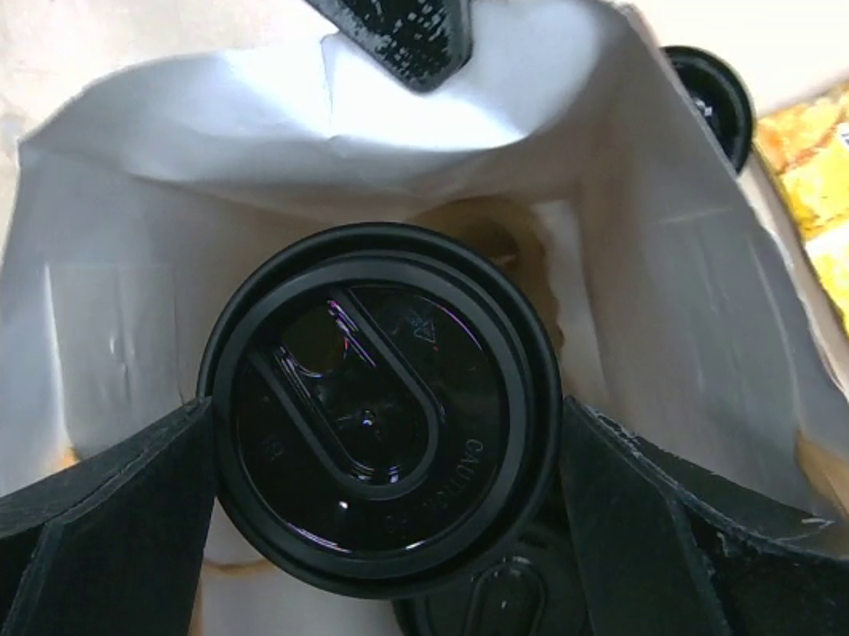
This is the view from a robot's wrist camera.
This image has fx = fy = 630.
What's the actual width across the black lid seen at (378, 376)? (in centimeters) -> Just about 7.5 centimeters.
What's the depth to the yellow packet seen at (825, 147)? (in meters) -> That's 0.342 meters.
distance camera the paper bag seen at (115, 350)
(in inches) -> It's roughly 5.2 inches from the lens.
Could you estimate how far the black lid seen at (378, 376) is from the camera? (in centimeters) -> Around 13.7 centimeters.
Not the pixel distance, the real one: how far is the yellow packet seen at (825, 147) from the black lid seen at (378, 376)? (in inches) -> Just about 13.2 inches.
